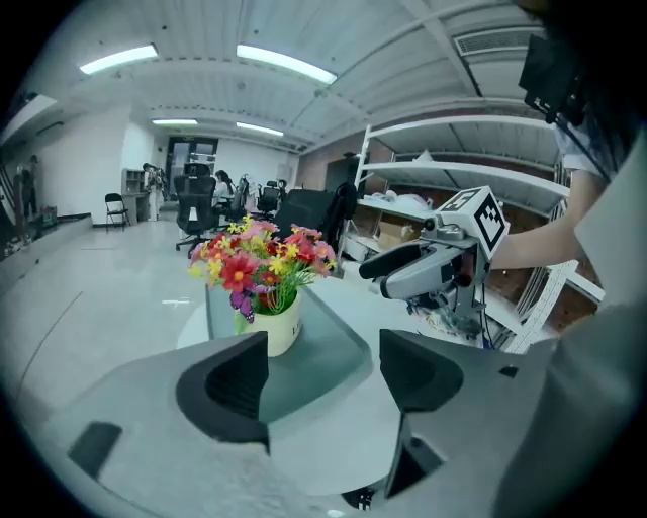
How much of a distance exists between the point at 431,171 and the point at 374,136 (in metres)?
0.886

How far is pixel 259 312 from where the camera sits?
0.661ft

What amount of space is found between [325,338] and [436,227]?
0.869 ft

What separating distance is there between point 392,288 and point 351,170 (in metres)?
2.532

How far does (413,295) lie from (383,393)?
0.182 m

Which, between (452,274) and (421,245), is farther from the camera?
(421,245)

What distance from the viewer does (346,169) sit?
2298 mm

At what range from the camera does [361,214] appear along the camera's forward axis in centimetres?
259.8

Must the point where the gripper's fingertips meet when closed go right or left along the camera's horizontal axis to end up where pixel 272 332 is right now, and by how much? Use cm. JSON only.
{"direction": "left", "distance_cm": 8.0}

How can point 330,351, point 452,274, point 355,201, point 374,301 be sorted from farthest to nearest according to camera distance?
point 355,201 → point 374,301 → point 330,351 → point 452,274

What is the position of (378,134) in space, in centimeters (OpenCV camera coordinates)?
(64.5, -145.0, 144.7)

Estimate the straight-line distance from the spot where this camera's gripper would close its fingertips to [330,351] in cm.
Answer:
17.7

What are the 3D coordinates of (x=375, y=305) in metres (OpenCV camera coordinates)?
(0.147, 0.135, 0.410)

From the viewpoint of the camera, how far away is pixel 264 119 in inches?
122.94

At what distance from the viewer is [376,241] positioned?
1.651 metres

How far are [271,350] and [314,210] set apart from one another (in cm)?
94.5

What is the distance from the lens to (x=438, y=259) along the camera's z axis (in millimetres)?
133

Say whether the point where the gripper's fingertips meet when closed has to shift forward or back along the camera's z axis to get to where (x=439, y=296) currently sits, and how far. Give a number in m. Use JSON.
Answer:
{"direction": "forward", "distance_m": 0.039}

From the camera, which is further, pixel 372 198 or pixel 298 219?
pixel 372 198

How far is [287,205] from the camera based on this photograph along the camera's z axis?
3.910 ft

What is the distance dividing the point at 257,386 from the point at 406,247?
0.748 feet

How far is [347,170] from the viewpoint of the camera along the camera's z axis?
228.6 centimetres

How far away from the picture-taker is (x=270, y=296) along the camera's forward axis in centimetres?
19.4

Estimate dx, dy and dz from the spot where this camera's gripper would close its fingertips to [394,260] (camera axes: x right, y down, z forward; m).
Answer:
(0.098, -0.049, 0.106)

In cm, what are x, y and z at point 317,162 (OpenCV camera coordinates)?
(-16.6, -279.0, 405.2)

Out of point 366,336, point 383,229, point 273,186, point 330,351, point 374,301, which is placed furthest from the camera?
point 273,186

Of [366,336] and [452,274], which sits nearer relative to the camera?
[452,274]
